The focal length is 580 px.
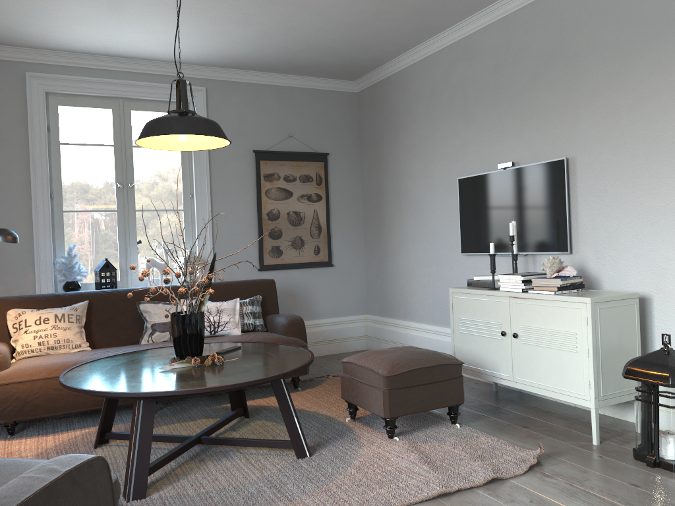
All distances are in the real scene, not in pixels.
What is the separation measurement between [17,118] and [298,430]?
3.46 m

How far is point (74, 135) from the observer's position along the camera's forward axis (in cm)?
485

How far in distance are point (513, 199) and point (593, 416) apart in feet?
5.34

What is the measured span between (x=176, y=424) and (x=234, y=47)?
298 centimetres

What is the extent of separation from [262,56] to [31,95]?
1.88 meters

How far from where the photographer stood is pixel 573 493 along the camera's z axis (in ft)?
8.04

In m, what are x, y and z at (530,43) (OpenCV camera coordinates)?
(1.30, -1.39, 3.94)

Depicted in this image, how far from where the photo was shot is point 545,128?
3.86 metres

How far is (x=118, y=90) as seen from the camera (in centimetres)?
495

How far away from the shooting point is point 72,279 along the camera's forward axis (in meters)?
4.67

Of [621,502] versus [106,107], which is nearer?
[621,502]

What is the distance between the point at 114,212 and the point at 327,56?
2283 millimetres

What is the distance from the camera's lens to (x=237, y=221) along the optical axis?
17.8 feet

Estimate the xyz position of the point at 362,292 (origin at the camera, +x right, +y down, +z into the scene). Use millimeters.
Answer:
(255, 444, 6029)

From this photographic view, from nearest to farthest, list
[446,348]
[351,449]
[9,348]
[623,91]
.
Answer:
1. [351,449]
2. [623,91]
3. [9,348]
4. [446,348]

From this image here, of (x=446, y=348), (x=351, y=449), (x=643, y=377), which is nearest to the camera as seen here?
(x=643, y=377)

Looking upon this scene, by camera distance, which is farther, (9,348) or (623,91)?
(9,348)

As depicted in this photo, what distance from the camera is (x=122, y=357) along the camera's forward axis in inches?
133

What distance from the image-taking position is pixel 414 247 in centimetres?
524

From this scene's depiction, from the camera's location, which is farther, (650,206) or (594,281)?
(594,281)

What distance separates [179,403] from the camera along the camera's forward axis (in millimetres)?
4144

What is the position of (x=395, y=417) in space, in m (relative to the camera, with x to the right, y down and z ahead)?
(0.31, 0.90, 3.12)

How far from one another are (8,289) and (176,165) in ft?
5.54
